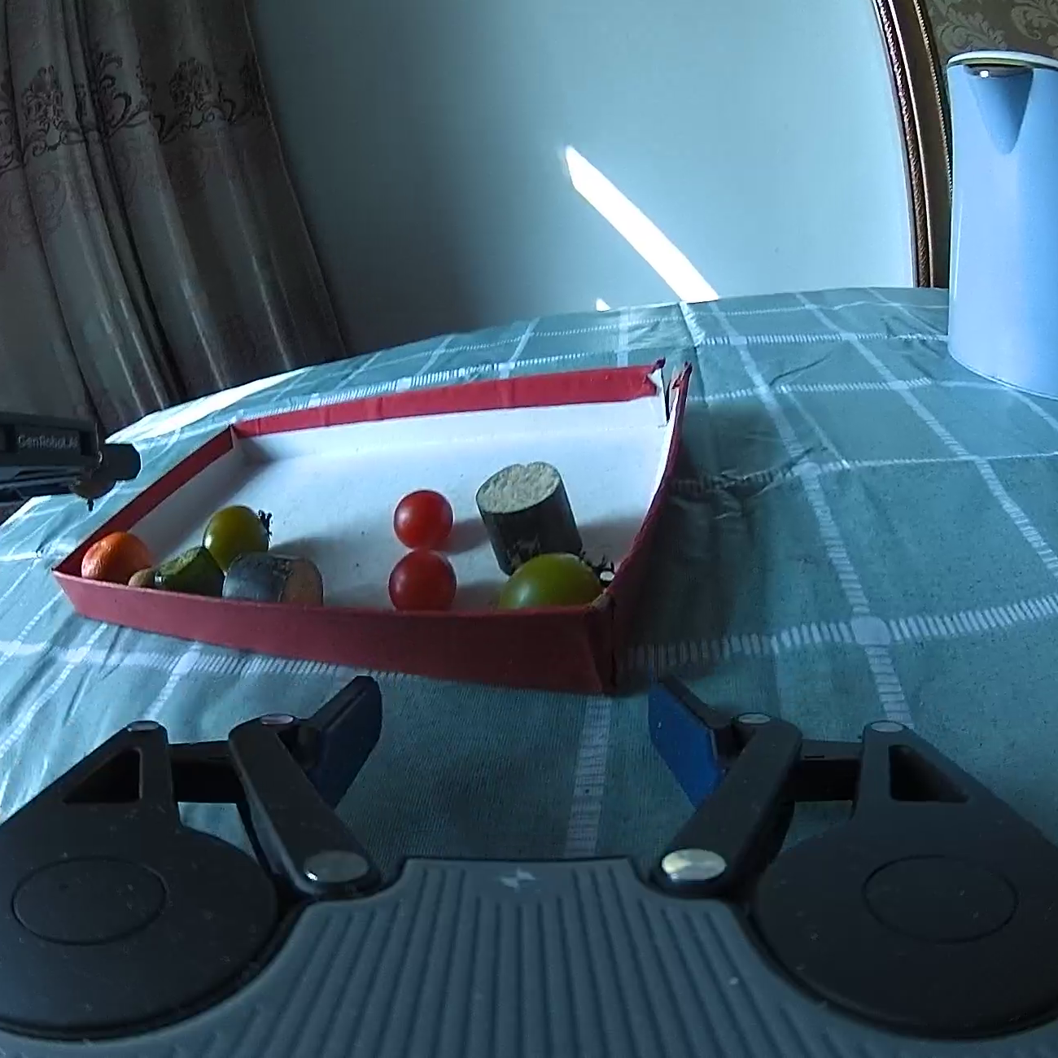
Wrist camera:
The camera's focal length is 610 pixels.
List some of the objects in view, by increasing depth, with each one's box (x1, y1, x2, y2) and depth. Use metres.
green tomato: [498, 553, 603, 609], 0.180 m
dark green vegetable chunk: [223, 553, 323, 606], 0.215 m
red cherry tomato: [388, 549, 457, 610], 0.215 m
red cherry tomato: [393, 490, 453, 549], 0.257 m
green tomato: [203, 505, 270, 572], 0.268 m
red and white box: [54, 363, 689, 693], 0.353 m

